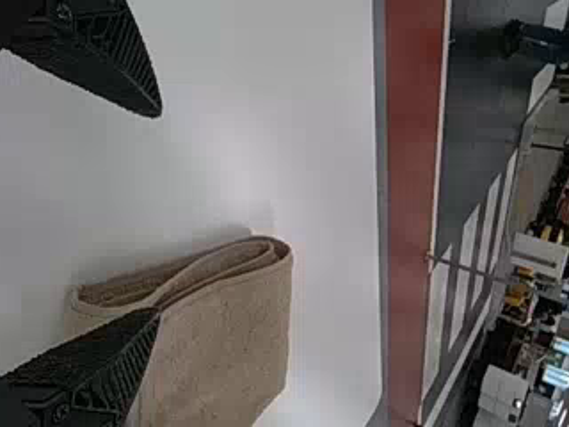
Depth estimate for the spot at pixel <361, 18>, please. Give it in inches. roughly 17.3 inches
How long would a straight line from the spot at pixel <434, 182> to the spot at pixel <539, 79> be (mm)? roughly 4193 millimeters
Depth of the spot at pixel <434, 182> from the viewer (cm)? roughly 310.7 centimeters
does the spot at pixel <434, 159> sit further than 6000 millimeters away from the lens no
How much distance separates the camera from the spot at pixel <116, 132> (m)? roughly 0.266 meters
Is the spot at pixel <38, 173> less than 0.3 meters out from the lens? yes
